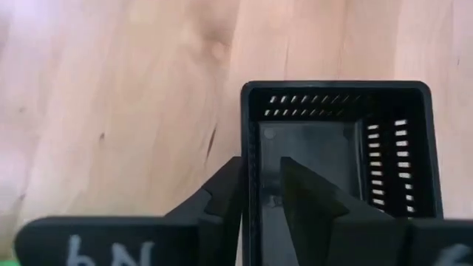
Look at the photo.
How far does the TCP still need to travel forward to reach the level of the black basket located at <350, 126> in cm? approximately 8.8 centimeters
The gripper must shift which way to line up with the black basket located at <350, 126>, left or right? right
